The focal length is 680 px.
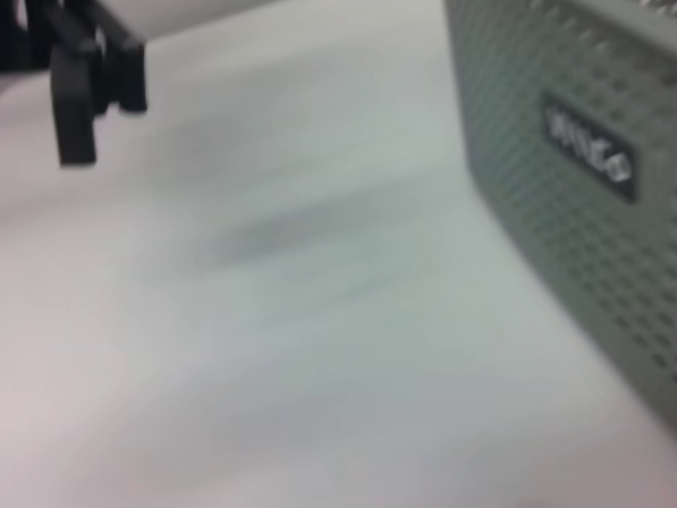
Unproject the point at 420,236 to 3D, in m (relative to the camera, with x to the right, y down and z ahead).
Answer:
(0.045, -0.010, 0.374)

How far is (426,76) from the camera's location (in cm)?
50.5

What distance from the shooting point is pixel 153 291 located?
1.274 ft

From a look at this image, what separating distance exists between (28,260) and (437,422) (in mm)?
289

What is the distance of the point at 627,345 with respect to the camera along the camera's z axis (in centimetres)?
25.3

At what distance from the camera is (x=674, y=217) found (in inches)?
7.76

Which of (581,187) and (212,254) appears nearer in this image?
(581,187)

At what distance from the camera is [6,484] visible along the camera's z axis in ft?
1.01

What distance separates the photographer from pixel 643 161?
201 mm

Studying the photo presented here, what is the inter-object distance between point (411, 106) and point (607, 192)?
0.27 m

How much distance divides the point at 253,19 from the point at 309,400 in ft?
1.52

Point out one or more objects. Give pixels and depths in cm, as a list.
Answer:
- label (591, 146): 22.7 cm

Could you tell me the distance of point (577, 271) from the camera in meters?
0.27

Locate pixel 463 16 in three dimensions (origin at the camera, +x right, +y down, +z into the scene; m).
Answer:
(0.055, -0.104, 0.303)

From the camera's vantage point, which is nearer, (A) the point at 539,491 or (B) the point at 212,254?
(A) the point at 539,491

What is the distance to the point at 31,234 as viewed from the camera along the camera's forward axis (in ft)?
1.52

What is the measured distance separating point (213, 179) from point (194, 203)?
25mm
